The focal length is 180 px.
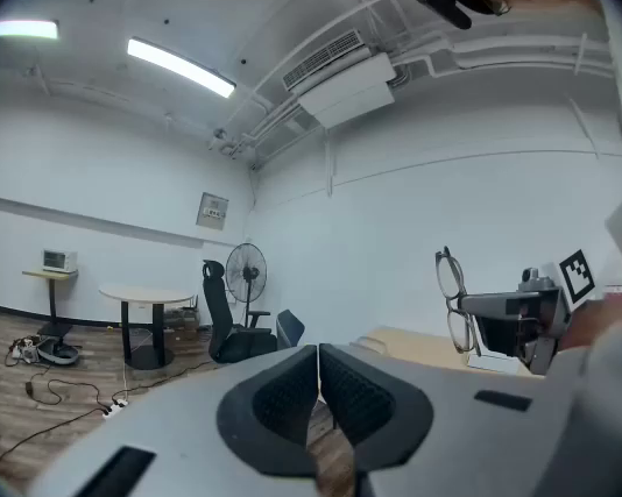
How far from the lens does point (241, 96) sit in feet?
5.968

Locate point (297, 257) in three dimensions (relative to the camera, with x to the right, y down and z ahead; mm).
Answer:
(-167, 116, 2174)

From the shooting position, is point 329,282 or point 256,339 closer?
point 256,339

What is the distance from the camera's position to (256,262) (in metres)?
2.261

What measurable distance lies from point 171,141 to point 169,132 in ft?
0.560

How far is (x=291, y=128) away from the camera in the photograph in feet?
7.697

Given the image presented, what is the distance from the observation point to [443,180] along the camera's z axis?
46.51 inches

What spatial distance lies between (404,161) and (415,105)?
74.6 cm

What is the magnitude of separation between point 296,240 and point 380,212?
1.116m

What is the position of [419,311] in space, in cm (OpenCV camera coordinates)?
(81.9, 47.2, 115.3)

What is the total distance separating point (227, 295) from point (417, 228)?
2.923 metres

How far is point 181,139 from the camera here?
221.1cm

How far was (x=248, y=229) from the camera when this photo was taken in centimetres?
316.8

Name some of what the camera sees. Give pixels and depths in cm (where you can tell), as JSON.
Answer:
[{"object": "glasses", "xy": [452, 302]}, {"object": "fan", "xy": [244, 271], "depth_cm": 228.9}, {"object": "office chair", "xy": [221, 310], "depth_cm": 133.9}, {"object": "round table", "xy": [148, 299]}]

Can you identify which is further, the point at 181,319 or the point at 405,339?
the point at 181,319

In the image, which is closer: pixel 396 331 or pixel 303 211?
pixel 396 331

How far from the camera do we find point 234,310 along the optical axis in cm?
284.6

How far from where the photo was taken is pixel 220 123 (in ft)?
7.388
